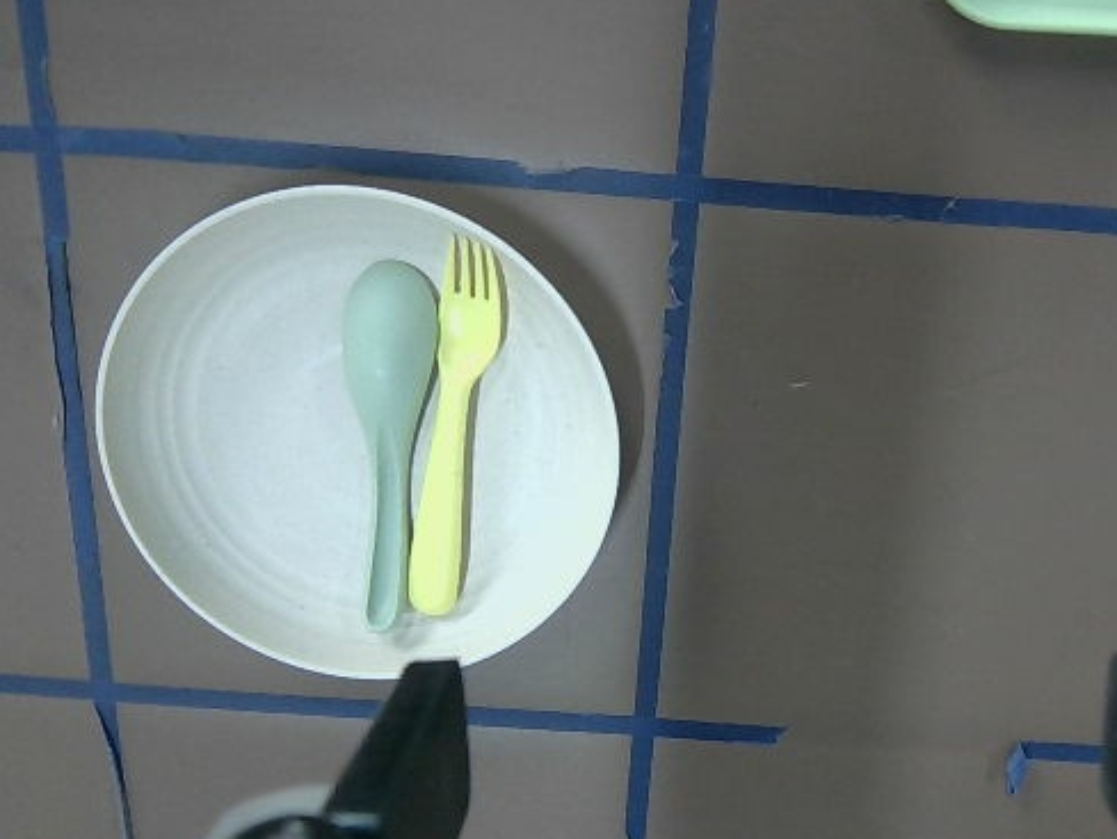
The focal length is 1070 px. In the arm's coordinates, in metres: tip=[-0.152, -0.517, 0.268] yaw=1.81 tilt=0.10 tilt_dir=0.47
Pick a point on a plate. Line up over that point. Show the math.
Plate: pixel (234, 456)
Where the gripper would land: (734, 315)
Gap right in the picture ~ -0.203 m
Gap up in the picture ~ -0.052 m
Picture right, in the arm's axes = (cos(yaw), sin(yaw)) = (cos(1.81), sin(1.81)) = (-0.237, 0.972)
Picture up, in the arm's axes = (-sin(yaw), cos(yaw)) = (-0.972, -0.237)
Move = gap right * picture right + gap up * picture up = -0.203 * (-0.237, 0.972) + (-0.052) * (-0.972, -0.237) = (0.099, -0.185) m
Target = tip + move = (-0.152, -0.517) + (0.099, -0.185) = (-0.053, -0.702) m
Distance to move = sqrt(0.099**2 + (-0.185)**2) = 0.210 m
Lined up before the move (within 0.02 m)? 0.210 >= 0.02, so no
